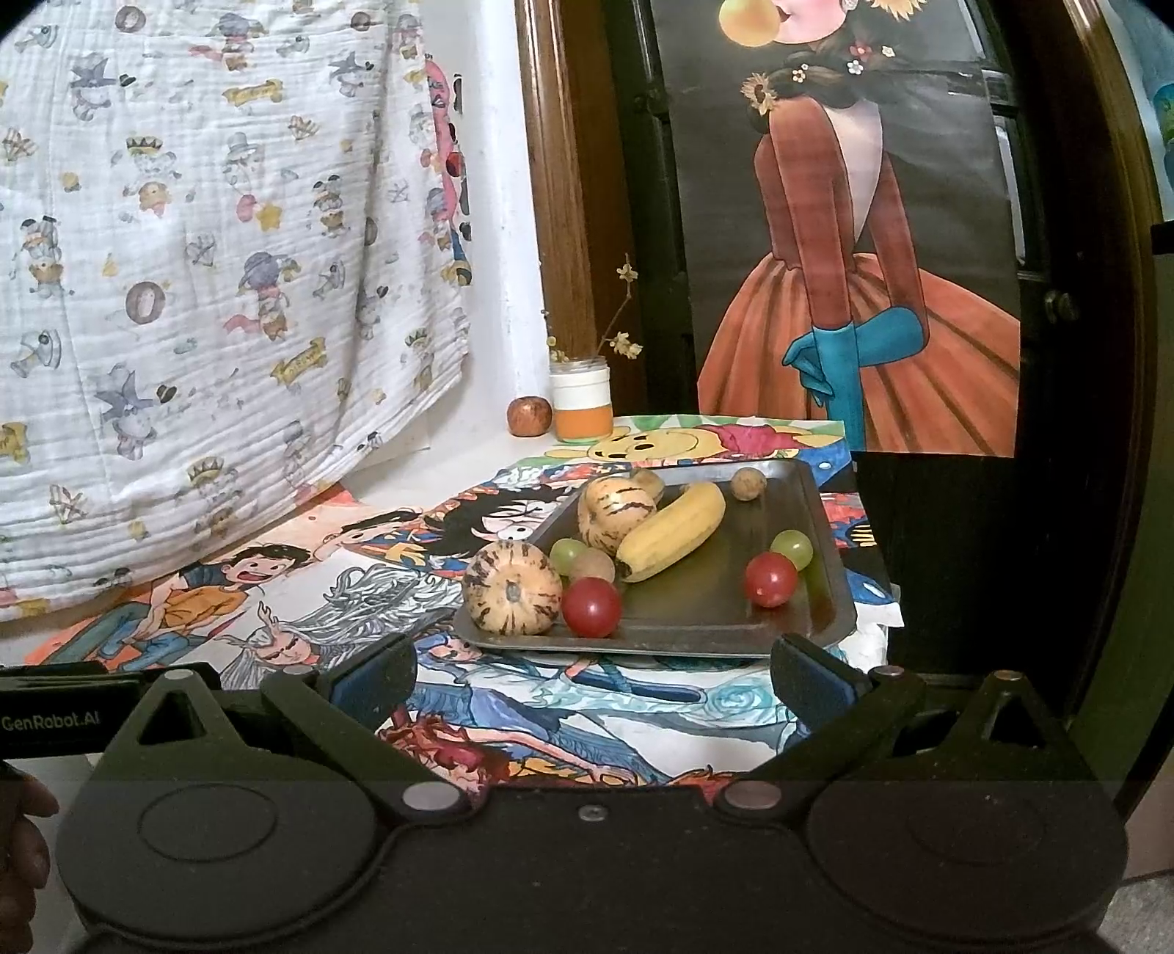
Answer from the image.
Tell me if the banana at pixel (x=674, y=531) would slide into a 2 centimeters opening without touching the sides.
No.
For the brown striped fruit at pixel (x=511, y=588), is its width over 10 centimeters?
No.
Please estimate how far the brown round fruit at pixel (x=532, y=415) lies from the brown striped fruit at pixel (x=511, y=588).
~53.8 centimeters.
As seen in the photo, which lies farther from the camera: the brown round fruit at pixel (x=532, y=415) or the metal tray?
The brown round fruit.
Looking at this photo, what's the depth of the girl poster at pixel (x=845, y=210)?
~73.7 centimeters.
